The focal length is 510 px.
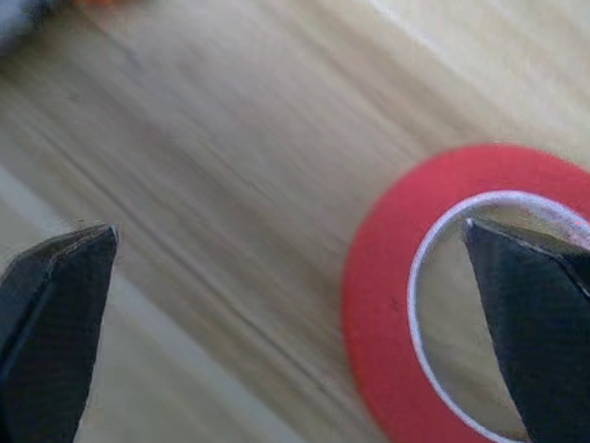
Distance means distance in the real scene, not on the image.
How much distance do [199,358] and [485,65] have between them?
14.7cm

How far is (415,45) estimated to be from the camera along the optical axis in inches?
7.61

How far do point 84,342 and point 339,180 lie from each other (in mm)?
112

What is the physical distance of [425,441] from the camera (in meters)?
0.161

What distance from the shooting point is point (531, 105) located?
193mm

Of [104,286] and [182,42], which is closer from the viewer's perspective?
[104,286]

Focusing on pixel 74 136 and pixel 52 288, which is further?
pixel 74 136

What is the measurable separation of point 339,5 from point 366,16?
0.036ft

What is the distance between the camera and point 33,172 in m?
0.155

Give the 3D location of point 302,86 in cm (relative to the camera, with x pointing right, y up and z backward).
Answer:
(0.3, 4.8, -18.1)

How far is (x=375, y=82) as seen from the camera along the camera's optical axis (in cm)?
18.6

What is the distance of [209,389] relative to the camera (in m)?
0.154

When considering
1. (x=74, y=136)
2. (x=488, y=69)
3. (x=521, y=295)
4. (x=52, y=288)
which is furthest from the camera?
(x=488, y=69)

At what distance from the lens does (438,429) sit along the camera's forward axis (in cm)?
16.1

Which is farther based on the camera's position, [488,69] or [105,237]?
[488,69]

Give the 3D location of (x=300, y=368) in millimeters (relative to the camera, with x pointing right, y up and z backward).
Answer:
(1, -45, -160)

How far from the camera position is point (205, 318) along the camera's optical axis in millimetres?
157

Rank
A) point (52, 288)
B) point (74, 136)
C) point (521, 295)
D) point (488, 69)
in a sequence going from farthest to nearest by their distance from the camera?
1. point (488, 69)
2. point (74, 136)
3. point (521, 295)
4. point (52, 288)

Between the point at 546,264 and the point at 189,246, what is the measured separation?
0.350 feet

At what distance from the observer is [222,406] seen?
154mm

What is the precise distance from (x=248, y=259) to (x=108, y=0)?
10.4cm

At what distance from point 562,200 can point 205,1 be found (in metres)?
0.144

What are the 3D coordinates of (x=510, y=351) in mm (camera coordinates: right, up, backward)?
(37, -22, -92)
